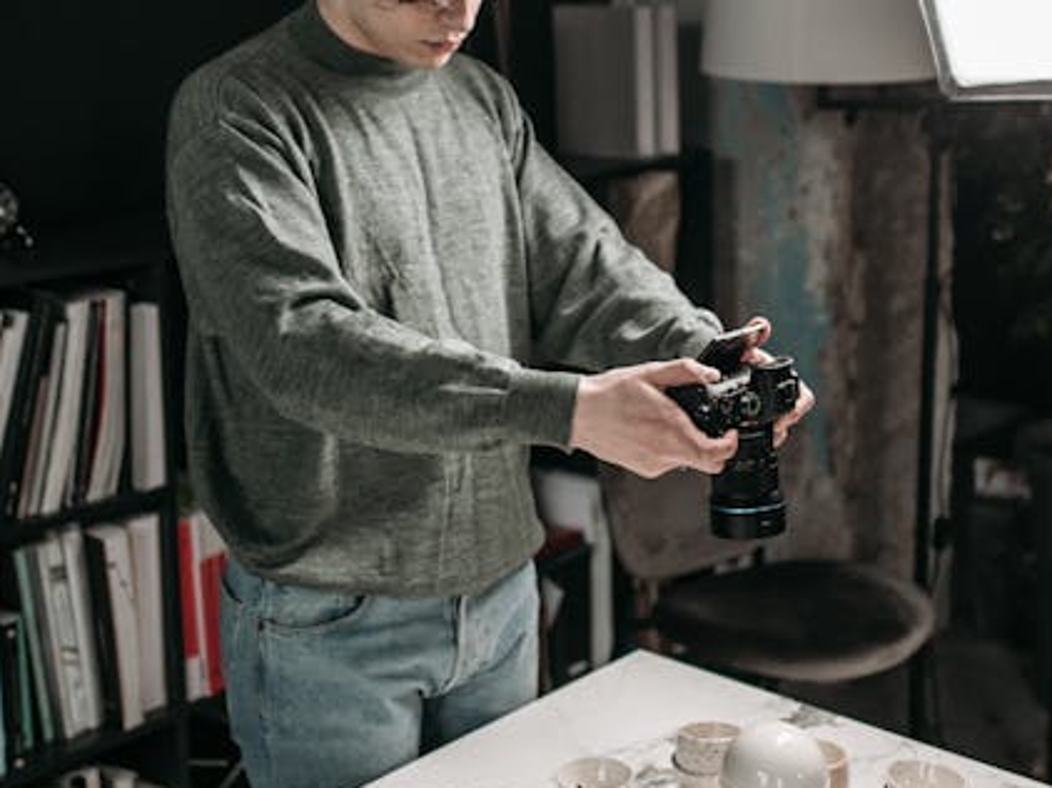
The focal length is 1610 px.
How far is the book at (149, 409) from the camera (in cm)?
245.9
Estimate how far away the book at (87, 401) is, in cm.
240.8
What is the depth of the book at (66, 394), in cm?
236.5
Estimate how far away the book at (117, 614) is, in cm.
248.0
